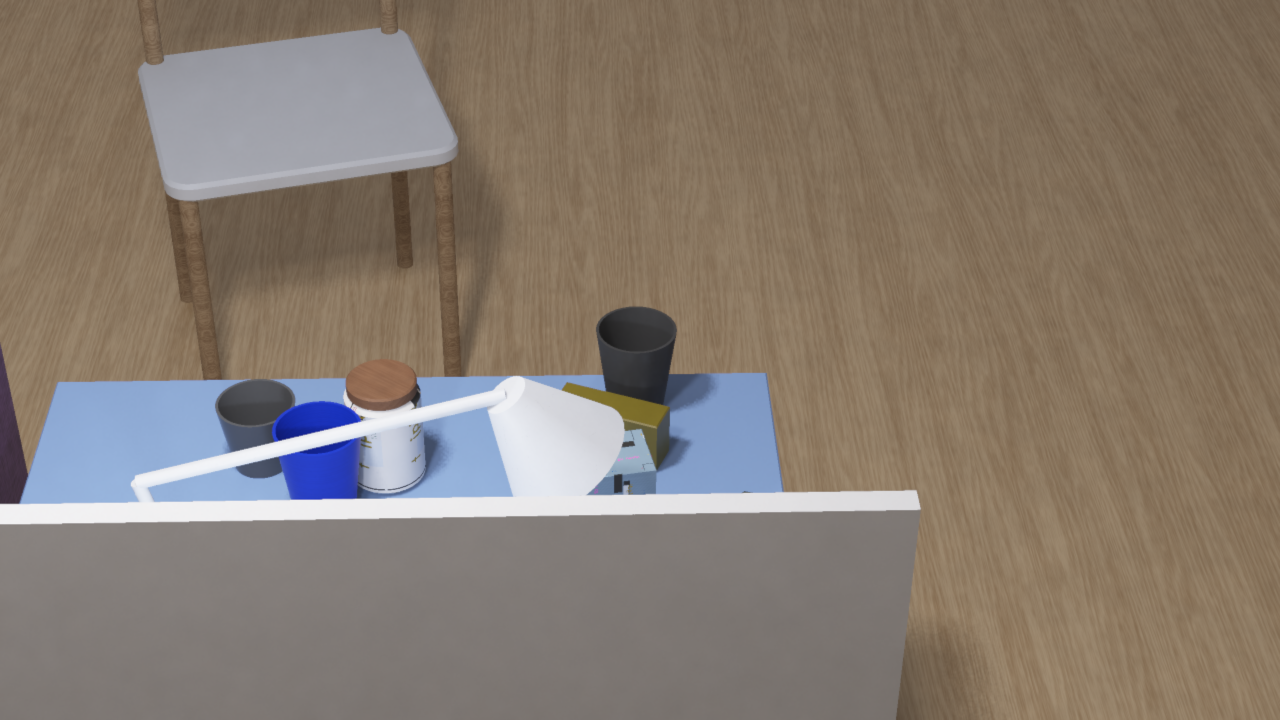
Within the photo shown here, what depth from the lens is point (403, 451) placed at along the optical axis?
2133 mm

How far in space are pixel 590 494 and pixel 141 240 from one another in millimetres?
2012

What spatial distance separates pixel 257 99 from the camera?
3.232m

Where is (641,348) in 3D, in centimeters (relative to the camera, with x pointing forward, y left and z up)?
(229.0, -0.2, 1.3)

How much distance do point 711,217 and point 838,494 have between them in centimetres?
244.5

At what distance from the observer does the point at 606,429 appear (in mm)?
1769

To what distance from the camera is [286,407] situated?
2190mm

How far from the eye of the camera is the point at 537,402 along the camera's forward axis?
1.744 meters

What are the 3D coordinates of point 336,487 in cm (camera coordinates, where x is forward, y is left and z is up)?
(208.1, 30.3, -12.7)

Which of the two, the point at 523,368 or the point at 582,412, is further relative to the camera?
the point at 523,368

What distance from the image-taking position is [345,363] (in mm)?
3454

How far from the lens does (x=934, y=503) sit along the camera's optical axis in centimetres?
318.1

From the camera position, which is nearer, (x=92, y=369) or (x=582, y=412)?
(x=582, y=412)

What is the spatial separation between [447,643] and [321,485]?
2.124ft

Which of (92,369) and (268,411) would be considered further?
(92,369)

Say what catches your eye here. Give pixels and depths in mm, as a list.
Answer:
- cup (253, 420): 2211 mm

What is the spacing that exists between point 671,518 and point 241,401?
91.5cm

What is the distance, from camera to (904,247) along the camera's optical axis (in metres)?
3.756
